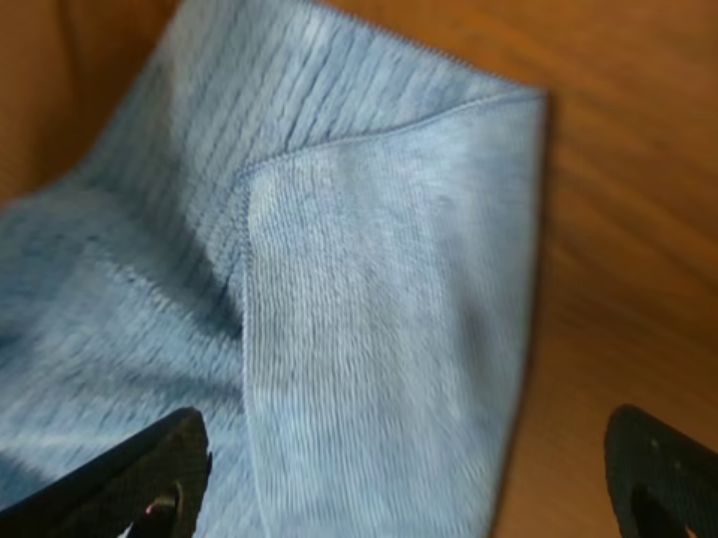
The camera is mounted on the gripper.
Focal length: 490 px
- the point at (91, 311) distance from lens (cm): 19.8
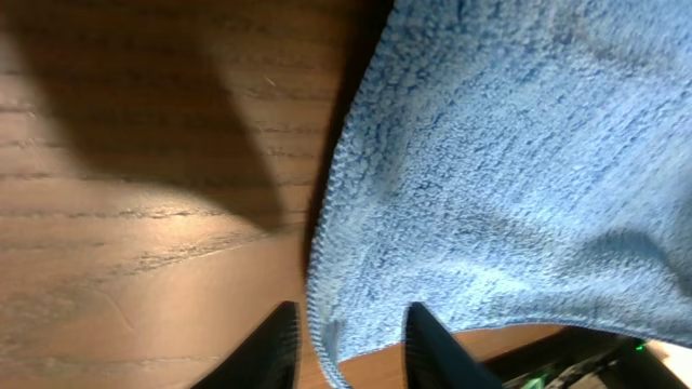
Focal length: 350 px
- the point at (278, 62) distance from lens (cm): 7.3
